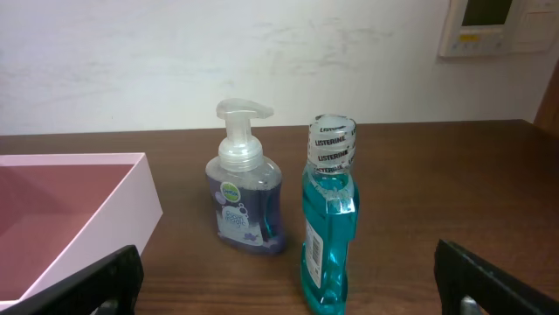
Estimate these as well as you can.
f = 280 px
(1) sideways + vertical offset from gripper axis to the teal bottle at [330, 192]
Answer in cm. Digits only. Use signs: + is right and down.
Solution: 3.6, 2.9
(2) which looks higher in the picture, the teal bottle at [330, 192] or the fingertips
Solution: The teal bottle at [330, 192]
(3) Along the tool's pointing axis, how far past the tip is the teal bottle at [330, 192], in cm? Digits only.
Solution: 9.2
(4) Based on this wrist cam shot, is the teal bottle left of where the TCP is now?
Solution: Nope
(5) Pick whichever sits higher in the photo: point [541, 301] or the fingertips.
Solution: The fingertips
